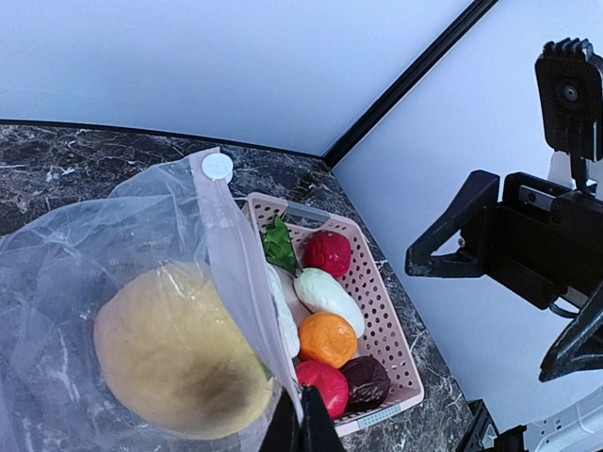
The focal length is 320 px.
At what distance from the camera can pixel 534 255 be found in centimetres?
15.3

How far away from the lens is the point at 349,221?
50.8 centimetres

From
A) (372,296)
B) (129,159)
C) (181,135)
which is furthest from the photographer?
(181,135)

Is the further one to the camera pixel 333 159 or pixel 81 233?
pixel 333 159

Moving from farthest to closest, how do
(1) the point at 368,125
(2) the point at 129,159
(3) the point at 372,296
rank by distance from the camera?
1. (1) the point at 368,125
2. (3) the point at 372,296
3. (2) the point at 129,159

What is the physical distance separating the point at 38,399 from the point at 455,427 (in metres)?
0.65

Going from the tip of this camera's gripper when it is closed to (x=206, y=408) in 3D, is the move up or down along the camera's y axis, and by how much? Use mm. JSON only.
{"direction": "down", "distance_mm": 28}

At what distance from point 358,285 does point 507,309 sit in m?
0.37

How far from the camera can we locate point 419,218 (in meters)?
0.71

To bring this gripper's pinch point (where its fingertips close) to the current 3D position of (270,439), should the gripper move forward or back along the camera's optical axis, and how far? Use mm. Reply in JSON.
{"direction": "back", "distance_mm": 29}

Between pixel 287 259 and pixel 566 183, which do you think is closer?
pixel 566 183

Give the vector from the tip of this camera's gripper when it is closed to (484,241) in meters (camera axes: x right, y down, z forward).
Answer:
(0.112, -0.046, 0.077)

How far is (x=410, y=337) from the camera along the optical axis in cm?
56.8

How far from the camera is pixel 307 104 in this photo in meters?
0.65

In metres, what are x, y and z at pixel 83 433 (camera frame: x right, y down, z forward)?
(-0.178, 0.175, 0.194)

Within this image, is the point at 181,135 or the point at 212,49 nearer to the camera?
the point at 212,49

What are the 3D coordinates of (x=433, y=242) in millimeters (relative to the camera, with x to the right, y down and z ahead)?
(69, 7, 149)

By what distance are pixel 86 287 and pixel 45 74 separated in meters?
0.30

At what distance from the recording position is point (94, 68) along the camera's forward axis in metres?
0.35

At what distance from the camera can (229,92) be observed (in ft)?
1.72

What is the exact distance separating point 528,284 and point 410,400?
0.26 meters

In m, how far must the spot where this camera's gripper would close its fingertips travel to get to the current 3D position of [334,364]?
0.29

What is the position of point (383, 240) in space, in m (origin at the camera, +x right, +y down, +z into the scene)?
(0.222, 0.033, 0.774)

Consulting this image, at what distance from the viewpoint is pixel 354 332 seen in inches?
15.68

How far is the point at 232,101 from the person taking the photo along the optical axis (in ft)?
1.78

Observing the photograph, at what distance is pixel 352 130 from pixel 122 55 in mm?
579

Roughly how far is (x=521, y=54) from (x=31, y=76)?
893 mm
